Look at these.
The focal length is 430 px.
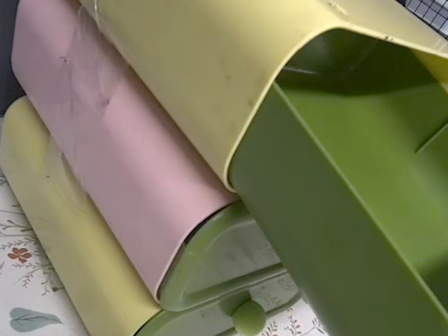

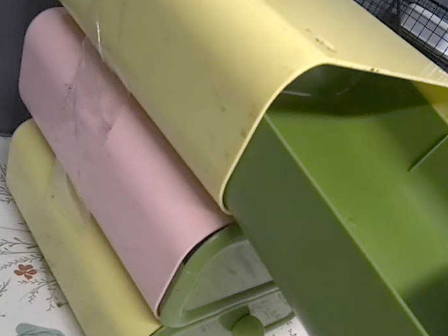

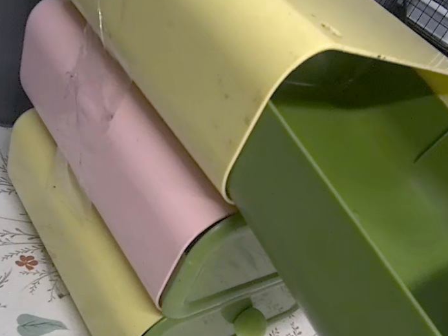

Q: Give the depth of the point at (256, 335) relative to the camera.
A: roughly 11.8 inches
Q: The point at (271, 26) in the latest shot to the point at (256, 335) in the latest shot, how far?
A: roughly 8.1 inches
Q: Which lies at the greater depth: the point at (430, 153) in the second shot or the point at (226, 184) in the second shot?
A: the point at (430, 153) in the second shot
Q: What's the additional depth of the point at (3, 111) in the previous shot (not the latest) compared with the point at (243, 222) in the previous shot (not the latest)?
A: roughly 10.6 inches
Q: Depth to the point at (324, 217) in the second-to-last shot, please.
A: roughly 5.8 inches
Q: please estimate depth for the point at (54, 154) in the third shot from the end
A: roughly 10.8 inches
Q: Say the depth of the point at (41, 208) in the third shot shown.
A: roughly 11.8 inches
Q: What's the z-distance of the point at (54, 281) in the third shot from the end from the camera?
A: roughly 11.6 inches
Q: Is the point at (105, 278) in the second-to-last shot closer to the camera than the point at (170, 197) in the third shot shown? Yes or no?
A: no
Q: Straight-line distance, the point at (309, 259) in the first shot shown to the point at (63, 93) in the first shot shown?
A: roughly 6.7 inches
